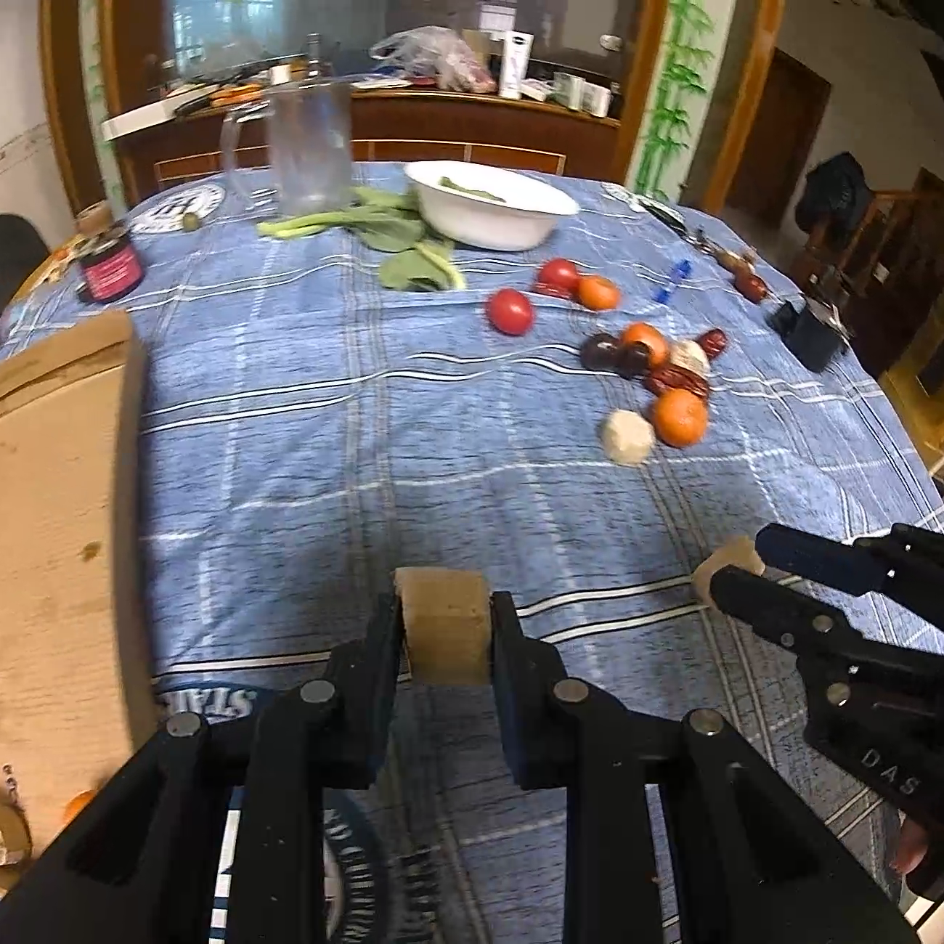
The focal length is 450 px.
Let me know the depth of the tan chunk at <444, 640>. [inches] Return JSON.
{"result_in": 4.0}
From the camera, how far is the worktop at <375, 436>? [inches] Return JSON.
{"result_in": 8.3}
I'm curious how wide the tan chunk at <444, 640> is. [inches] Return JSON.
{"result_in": 0.8}
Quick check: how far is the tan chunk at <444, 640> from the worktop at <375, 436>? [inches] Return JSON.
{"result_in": 5.1}
